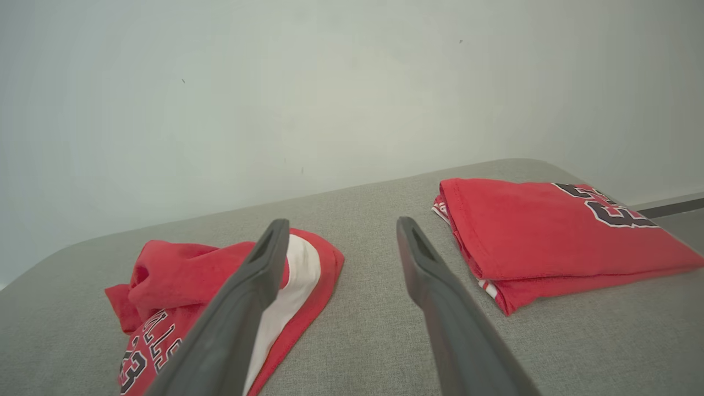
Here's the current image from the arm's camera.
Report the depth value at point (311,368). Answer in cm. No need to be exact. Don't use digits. Twenty-two centimetres
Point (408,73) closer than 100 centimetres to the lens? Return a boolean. True
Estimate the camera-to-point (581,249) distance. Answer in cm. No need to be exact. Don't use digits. Twenty-five centimetres
